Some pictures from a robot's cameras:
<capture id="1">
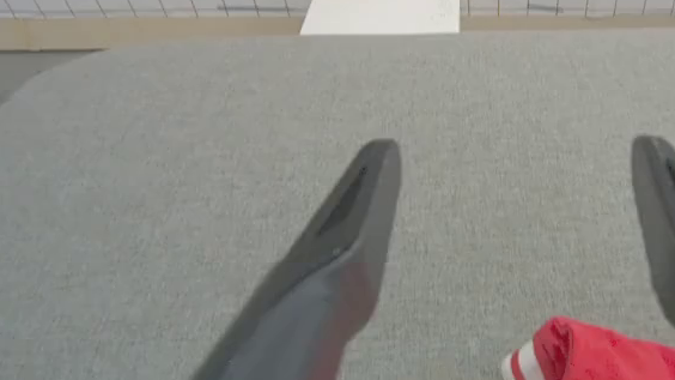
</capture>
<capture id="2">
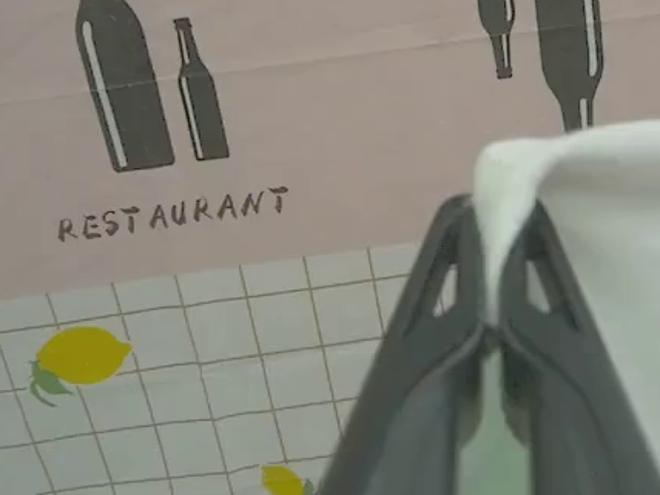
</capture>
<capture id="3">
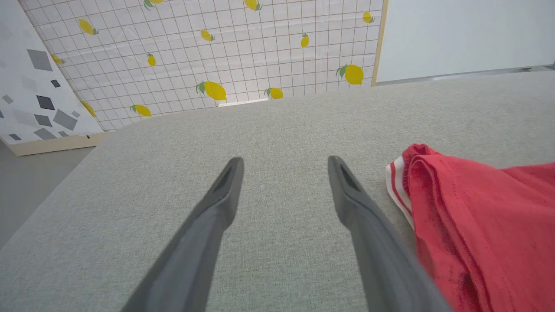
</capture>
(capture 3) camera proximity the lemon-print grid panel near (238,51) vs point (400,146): point (400,146)
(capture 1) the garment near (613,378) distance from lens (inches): 7.6
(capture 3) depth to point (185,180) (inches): 9.9
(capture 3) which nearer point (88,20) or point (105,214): point (105,214)
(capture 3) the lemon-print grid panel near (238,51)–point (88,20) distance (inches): 21.2
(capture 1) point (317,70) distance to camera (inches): 16.2
